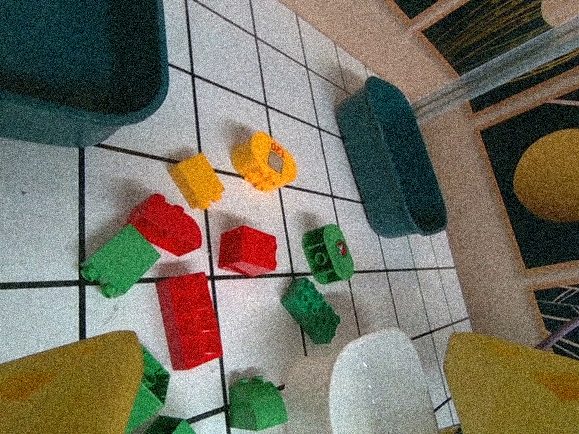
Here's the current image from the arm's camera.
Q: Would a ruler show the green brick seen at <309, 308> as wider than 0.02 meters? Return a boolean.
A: True
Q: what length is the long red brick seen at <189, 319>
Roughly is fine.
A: 0.06 meters.
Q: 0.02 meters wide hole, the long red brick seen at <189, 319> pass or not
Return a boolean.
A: False
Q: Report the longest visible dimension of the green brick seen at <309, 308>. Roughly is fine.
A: 0.07 meters.
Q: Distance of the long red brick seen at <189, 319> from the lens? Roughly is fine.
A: 0.25 meters.
